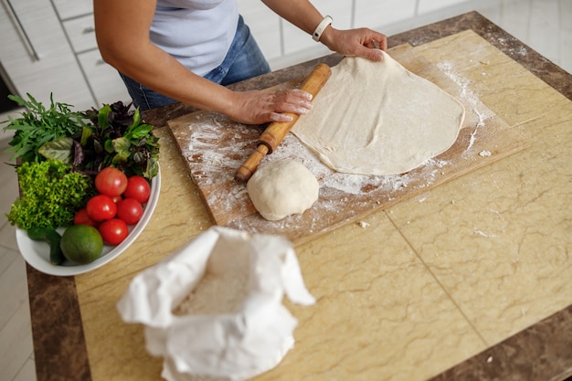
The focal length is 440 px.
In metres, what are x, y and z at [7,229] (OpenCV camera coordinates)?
(-1.46, 0.21, 2.31)

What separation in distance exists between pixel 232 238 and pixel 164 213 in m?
0.42

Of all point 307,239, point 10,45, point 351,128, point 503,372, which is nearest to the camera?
point 503,372

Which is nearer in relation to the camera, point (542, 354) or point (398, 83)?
point (542, 354)

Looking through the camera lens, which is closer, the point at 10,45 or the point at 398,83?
the point at 398,83

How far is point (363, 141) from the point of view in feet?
4.25

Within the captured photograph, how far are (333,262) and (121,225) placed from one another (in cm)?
53

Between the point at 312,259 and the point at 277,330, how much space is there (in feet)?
1.20

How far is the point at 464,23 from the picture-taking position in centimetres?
170

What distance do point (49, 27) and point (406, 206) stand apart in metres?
2.10

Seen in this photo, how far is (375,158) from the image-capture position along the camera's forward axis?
1245mm

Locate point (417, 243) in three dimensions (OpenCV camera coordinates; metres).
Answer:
(0.32, 0.13, 1.09)

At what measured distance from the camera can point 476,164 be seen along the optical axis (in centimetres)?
122

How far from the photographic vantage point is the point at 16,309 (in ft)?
6.63

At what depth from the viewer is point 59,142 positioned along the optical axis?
1139 millimetres

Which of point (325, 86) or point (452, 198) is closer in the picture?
point (452, 198)

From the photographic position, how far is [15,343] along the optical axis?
6.28ft

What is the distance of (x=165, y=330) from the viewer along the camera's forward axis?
30.0 inches

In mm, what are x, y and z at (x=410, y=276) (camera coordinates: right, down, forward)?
(291, 200, 1027)

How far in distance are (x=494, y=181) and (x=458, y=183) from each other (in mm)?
99

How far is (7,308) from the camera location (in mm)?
2027

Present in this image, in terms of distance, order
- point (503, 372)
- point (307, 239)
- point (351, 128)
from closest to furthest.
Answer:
point (503, 372) < point (307, 239) < point (351, 128)

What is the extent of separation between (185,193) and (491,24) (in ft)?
4.37
